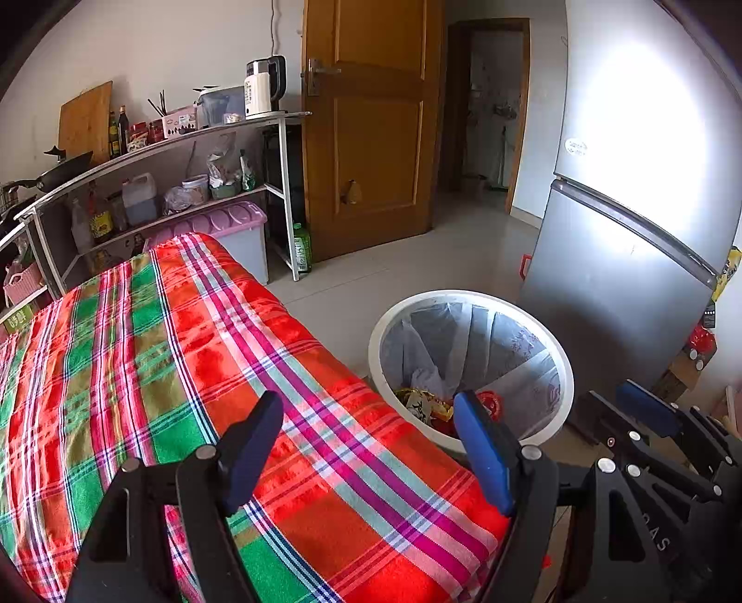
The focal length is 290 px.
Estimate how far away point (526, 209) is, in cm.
209.9
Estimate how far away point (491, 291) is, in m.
1.263
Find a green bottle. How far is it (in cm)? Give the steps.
Pixel: (302, 246)
Endpoints: (300, 223), (304, 273)
Size in pixels = √((304 - 300)² + (273 - 223)²) = 50 px
Actual size ≈ 22.7 cm
Distance = focal length × actual size / size in pixels = 290 × 22.7 / 50 = 131.7 cm
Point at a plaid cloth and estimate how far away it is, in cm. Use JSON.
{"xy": [161, 352], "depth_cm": 21.9}
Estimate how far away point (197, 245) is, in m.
0.395
